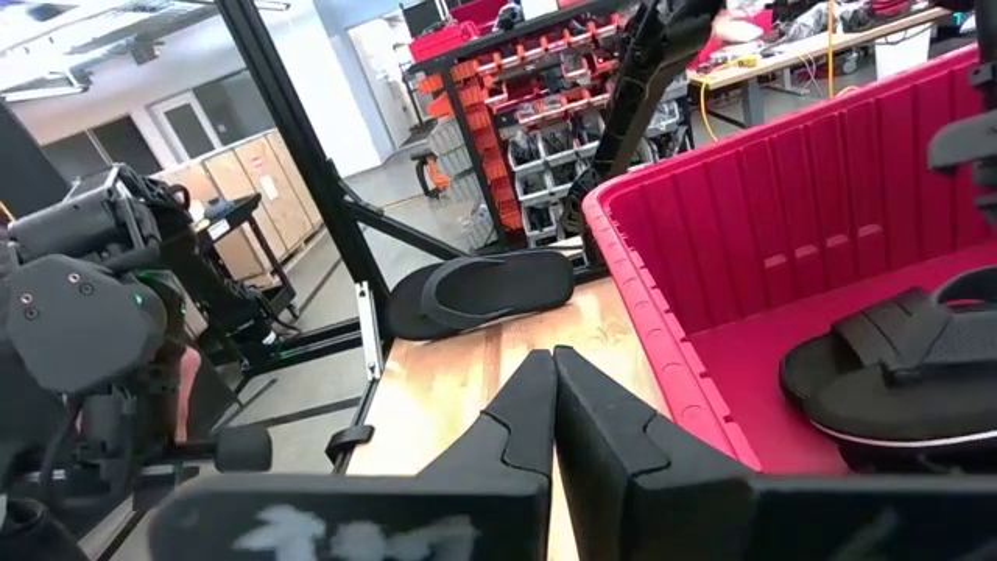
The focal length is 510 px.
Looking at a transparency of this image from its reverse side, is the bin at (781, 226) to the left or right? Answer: left
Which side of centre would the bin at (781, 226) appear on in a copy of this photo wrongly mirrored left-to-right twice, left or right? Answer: right
